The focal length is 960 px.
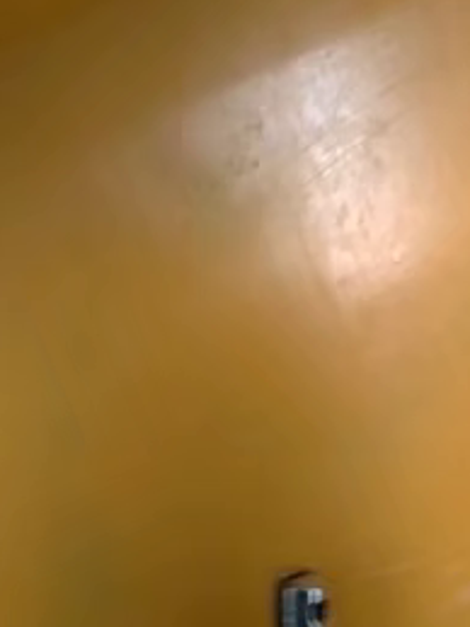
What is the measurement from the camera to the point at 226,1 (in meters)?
0.099

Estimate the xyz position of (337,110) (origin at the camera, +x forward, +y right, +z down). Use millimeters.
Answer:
(99, 10, -20)

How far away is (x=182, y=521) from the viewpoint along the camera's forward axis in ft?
0.326

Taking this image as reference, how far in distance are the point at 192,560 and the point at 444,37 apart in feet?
0.196

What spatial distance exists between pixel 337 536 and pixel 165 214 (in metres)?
0.038

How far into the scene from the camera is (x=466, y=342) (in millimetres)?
99

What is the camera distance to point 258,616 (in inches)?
3.92

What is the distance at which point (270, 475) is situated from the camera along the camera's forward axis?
0.326 feet

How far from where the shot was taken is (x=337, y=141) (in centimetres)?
9.9

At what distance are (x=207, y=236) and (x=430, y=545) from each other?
4.0cm

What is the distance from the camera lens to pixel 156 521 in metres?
0.099

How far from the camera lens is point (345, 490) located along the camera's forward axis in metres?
0.099

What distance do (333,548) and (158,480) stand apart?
20 millimetres

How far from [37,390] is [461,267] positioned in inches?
1.80

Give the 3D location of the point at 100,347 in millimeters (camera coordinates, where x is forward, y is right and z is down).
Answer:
(99, -14, 4)

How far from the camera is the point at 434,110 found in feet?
0.325

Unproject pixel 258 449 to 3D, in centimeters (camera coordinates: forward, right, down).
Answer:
(9.9, 0.2, 1.4)

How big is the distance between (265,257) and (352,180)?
1.2cm
